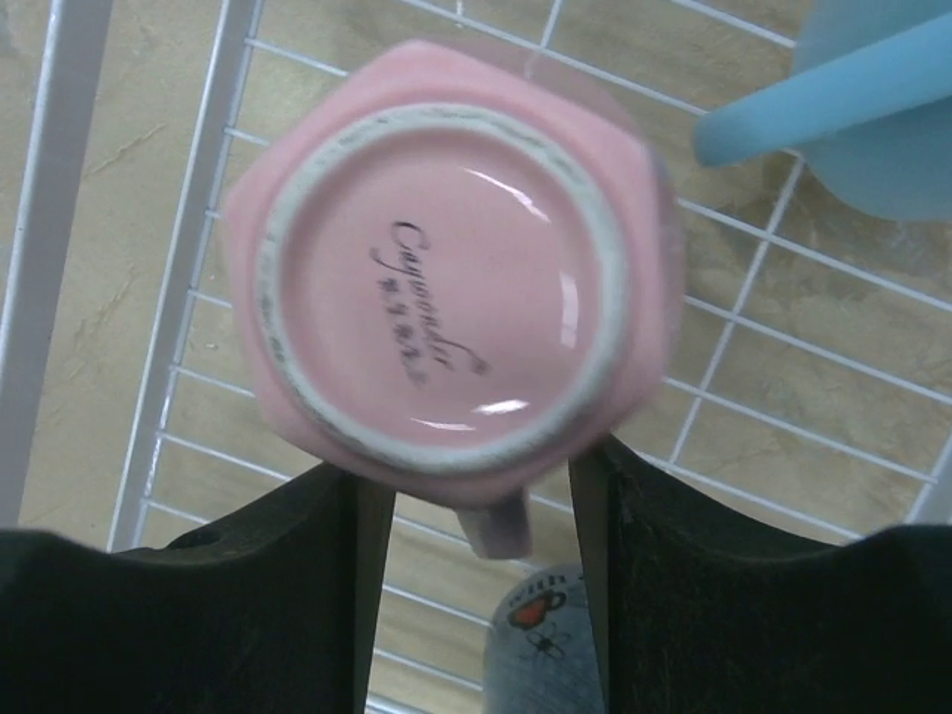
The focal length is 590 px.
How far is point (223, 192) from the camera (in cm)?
22.7
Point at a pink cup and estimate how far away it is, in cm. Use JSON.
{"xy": [454, 259], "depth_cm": 7.7}
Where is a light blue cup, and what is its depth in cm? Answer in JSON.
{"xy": [864, 104], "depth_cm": 11.4}
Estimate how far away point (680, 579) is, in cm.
6.5
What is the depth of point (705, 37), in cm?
20.7
